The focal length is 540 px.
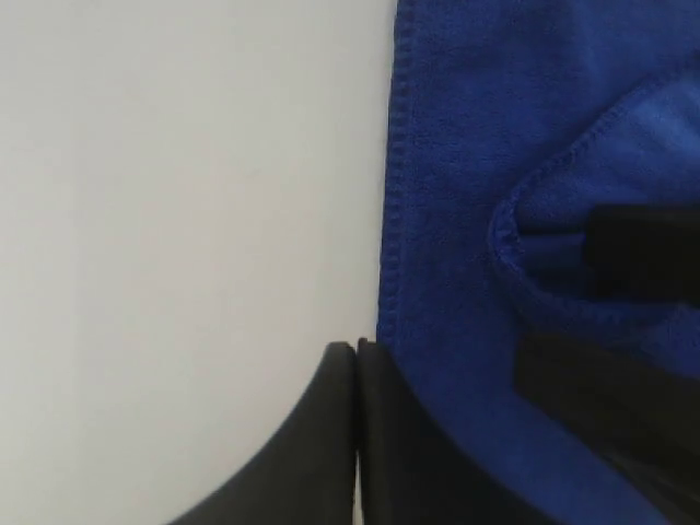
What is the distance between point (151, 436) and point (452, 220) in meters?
0.114

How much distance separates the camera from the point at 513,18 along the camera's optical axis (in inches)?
6.99

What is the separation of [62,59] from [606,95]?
0.546 ft

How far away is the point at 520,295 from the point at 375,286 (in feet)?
0.155

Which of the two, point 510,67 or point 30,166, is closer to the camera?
point 30,166

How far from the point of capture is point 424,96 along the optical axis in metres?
0.177

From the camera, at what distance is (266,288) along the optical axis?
16.8 cm

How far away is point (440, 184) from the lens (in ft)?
0.583

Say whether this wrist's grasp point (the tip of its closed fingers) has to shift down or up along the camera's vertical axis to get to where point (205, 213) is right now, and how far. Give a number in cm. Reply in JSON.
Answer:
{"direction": "up", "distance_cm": 3.9}

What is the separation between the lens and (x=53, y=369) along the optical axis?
15.0 cm

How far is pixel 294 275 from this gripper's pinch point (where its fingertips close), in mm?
58

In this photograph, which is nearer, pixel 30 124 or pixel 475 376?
pixel 30 124

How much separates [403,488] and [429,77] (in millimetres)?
140

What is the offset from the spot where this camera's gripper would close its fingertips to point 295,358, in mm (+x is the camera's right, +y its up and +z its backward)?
(-18, -6, -52)

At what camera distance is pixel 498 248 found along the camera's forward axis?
0.177 metres

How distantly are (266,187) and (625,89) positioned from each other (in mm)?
123

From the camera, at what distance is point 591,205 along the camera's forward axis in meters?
0.176

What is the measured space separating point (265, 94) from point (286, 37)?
0.74 inches

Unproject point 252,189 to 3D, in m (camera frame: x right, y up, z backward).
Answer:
(-0.029, 0.015, -0.165)

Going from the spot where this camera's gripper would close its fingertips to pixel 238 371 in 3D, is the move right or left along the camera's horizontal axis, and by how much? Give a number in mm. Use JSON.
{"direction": "left", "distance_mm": 35}

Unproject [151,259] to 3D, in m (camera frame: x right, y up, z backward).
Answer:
(-0.057, -0.006, -0.157)

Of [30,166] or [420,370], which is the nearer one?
[30,166]

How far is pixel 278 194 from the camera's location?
0.550 feet

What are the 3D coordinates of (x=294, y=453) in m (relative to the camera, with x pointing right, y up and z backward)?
(-0.007, -0.030, -0.075)

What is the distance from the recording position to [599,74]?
0.180 metres
